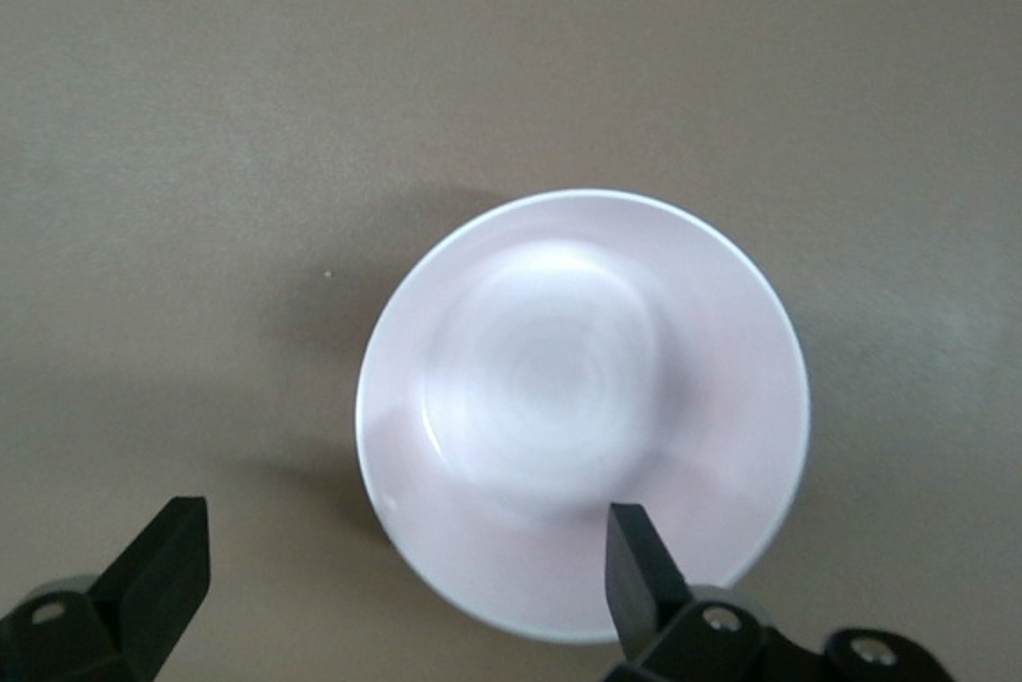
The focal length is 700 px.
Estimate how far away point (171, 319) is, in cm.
22.3
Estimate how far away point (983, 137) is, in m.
0.231
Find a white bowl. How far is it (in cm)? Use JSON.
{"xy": [583, 353], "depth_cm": 22.3}
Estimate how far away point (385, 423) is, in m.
0.201
